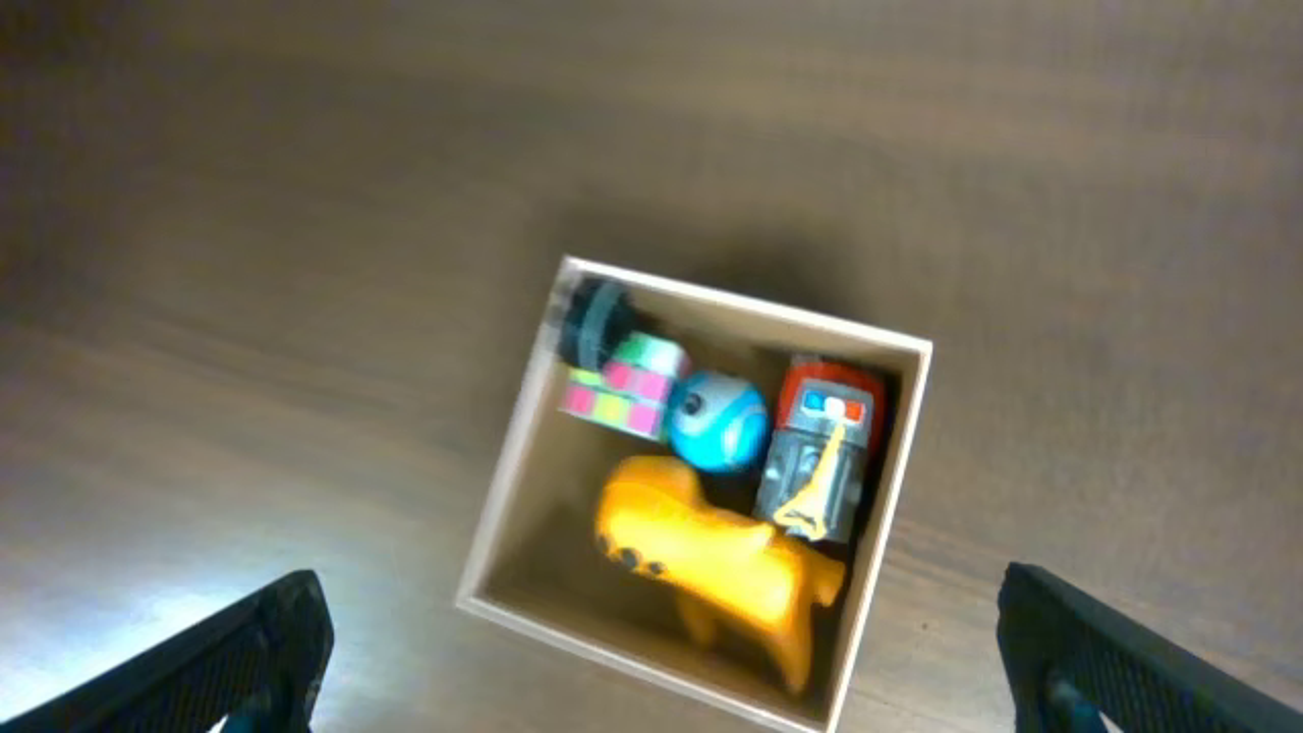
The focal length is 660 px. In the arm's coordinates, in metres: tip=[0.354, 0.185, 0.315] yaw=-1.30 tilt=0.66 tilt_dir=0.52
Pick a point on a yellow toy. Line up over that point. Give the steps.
Yellow toy: at (748, 577)
Going straight down, the gripper lands at: (740, 536)
Offset right in the picture: about 0.004 m
Offset up in the picture: about -0.020 m
Picture right, in the arm's axes = (cos(yaw), sin(yaw)) = (cos(-1.30), sin(-1.30)) = (0.267, -0.964)
Picture up, in the arm's axes = (-sin(yaw), cos(yaw)) = (0.964, 0.267)
Move = offset right * picture right + offset up * picture up = 0.004 * (0.267, -0.964) + (-0.020) * (0.964, 0.267) = (-0.018, -0.009) m
Target = tip + move = (0.354, 0.185) + (-0.018, -0.009) = (0.336, 0.176) m
Length of the move = sqrt((-0.018)^2 + (-0.009)^2) = 0.02012 m
Lined up to begin with (within 0.02 m)? 0.02012 >= 0.02, so no
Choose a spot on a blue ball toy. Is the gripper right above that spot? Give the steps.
Blue ball toy: at (717, 410)
Going straight down, the gripper lands at: (740, 536)
Offset right in the picture: about -0.011 m
Offset up in the picture: about 0.067 m
Picture right, in the arm's axes = (cos(yaw), sin(yaw)) = (cos(-1.30), sin(-1.30)) = (0.267, -0.964)
Picture up, in the arm's axes = (-sin(yaw), cos(yaw)) = (0.964, 0.267)
Move = offset right * picture right + offset up * picture up = -0.011 * (0.267, -0.964) + 0.067 * (0.964, 0.267) = (0.062, 0.028) m
Target = tip + move = (0.354, 0.185) + (0.062, 0.028) = (0.416, 0.213) m
Length of the move = sqrt(0.062^2 + 0.028^2) = 0.068 m
Lined up (within 0.02 m)? 0.068 >= 0.02, so no
